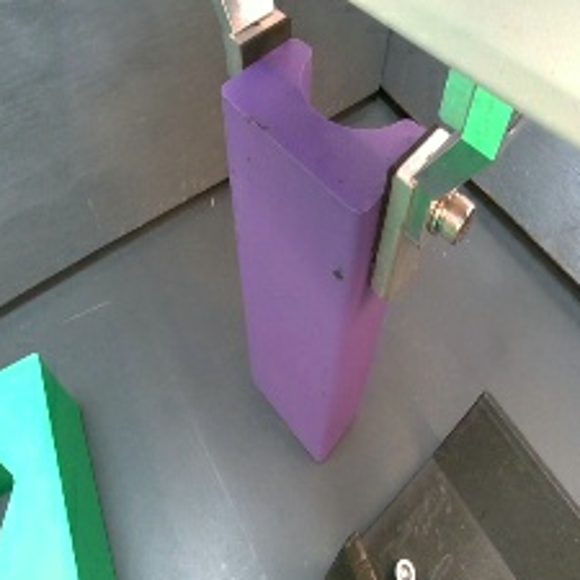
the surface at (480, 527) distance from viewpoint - 21 centimetres
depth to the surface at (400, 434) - 24 centimetres
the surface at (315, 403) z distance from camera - 20 centimetres
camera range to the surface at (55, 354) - 25 centimetres
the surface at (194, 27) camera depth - 29 centimetres
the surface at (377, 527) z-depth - 21 centimetres
